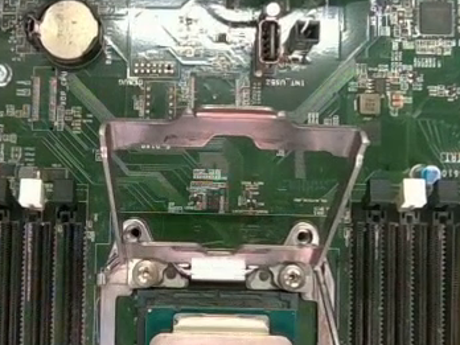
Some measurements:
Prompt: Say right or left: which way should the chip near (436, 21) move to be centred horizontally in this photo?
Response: left

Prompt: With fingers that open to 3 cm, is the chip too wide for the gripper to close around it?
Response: nope

